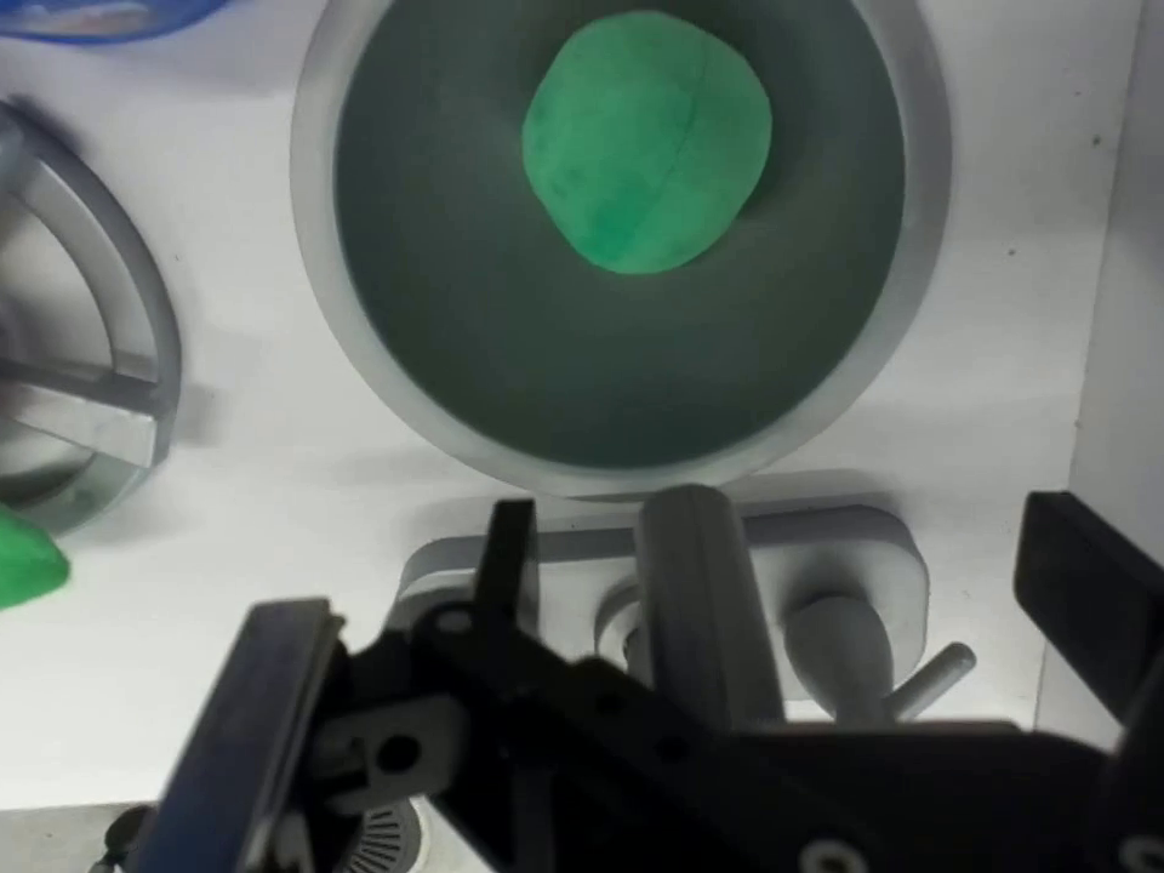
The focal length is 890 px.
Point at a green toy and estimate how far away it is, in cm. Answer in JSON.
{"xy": [648, 138], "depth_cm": 21.4}
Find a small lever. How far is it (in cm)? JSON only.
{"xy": [848, 650], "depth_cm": 23.6}
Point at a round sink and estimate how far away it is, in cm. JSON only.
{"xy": [623, 387], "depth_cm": 24.8}
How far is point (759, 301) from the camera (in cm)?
23.8
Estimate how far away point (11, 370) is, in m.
0.23
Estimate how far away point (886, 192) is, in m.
0.22
